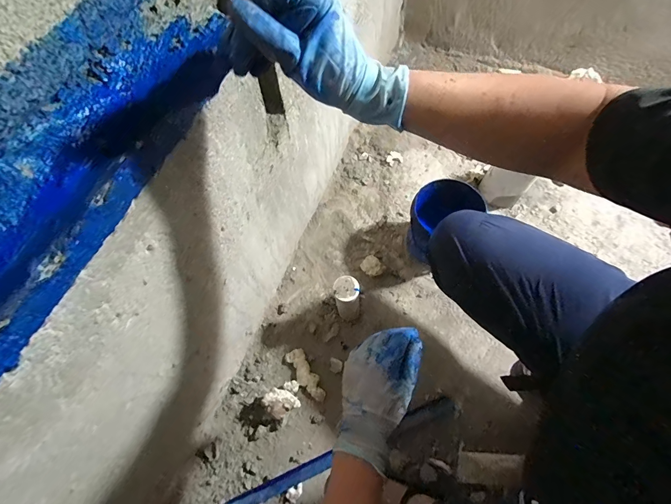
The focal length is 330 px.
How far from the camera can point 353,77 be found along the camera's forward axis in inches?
10.67

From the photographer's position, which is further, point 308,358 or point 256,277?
point 308,358

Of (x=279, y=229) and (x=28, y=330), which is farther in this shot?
(x=279, y=229)

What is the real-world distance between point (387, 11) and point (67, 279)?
1039 millimetres

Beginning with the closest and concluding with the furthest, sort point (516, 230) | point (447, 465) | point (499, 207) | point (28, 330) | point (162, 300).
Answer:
point (28, 330) < point (162, 300) < point (516, 230) < point (447, 465) < point (499, 207)

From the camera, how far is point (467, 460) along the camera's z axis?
63.0 cm

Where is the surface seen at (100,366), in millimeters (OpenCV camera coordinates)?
(-247, 120, 344)

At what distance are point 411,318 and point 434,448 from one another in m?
0.265

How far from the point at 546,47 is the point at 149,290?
1.275m

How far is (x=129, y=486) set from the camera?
0.545m

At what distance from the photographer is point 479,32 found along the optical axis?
1028mm

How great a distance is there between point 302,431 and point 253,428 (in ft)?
0.341

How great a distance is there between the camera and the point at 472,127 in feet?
1.001

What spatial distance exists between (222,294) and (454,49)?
1.088m

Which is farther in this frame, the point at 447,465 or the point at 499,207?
the point at 499,207

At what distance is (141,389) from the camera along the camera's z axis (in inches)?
16.73

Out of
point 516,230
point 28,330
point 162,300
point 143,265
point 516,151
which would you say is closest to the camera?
point 28,330

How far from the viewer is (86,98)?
29.7 cm

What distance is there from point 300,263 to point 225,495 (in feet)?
1.634

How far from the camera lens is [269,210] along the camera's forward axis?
606mm

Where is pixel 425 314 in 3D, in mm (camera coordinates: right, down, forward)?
(214, 148, 778)

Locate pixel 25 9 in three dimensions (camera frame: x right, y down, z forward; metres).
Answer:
(-0.179, -0.140, 0.189)

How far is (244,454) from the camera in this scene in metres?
0.668
